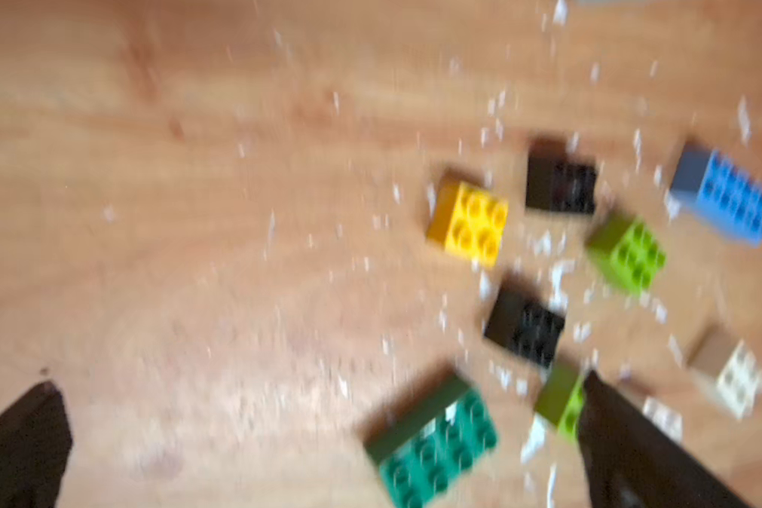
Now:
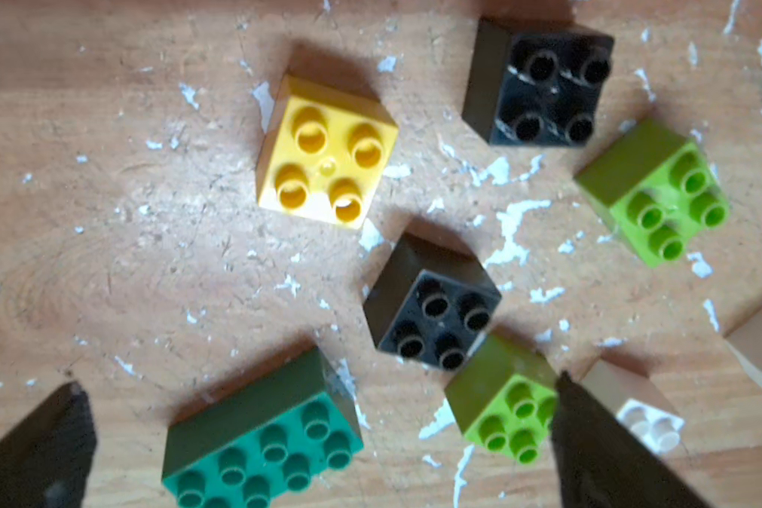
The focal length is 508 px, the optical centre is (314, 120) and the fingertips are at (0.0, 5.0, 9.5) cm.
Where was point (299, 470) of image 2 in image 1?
[465, 454]
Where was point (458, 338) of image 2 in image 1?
[548, 342]
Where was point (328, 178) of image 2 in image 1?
[479, 230]
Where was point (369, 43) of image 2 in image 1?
[480, 166]
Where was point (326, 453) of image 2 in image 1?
[480, 440]
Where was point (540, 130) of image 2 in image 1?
[573, 208]
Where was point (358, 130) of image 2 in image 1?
[493, 202]
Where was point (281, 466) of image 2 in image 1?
[453, 453]
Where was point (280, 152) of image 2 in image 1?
[457, 214]
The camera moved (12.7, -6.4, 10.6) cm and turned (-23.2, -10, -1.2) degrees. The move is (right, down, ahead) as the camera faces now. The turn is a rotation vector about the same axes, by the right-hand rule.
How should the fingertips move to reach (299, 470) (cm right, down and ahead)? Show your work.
Match in image 1: (465, 454)
Lens distortion: small
Without the rotation = (465, 454) rotated by (23.2, 10, 1.2) degrees = (531, 225)
Disparity in y = 225 − 470 = -245 px
Pixels from centre = 225 − 120 = 105 px
Depth = (focal length × move down − pixels from centre × move ahead) ÷ disparity = (508 × (-6.4) − 105 × 10.6) ÷ (-245) = (-3251.2 − 1113) ÷ (-245) = -4364.2 ÷ (-245) = 17.8 cm
Right of the camera ≈ -0.5 cm
Down from the camera ≈ 11.5 cm
From the fingertips = (right, down, depth) − fingertips = (-0.5, 11.5, 17.8) − (0.0, 5.0, 9.5) = (-0.5, 6.5, 8.3) cm
Between the fingers? no
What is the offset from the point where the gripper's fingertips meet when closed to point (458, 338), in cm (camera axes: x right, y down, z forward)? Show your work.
Match in image 1: (548, 342)
Lens distortion: small
Without the rotation = (548, 342) rotated by (23.2, 10, 1.2) degrees = (635, 139)
Disparity in y = 139 − 338 = -199 px
Pixels from centre = 139 − 120 = 19 px
Depth = (focal length × move down − pixels from centre × move ahead) ÷ disparity = (508 × (-6.4) − 19 × 10.6) ÷ (-199) = (-3251.2 − 201.4) ÷ (-199) = -3452.6 ÷ (-199) = 17.3 cm
Right of the camera ≈ 4.9 cm
Down from the camera ≈ 7.0 cm
From the fingertips = (right, down, depth) − fingertips = (4.9, 7.0, 17.3) − (0.0, 5.0, 9.5) = (4.9, 2.0, 7.8) cm
Between the fingers? no
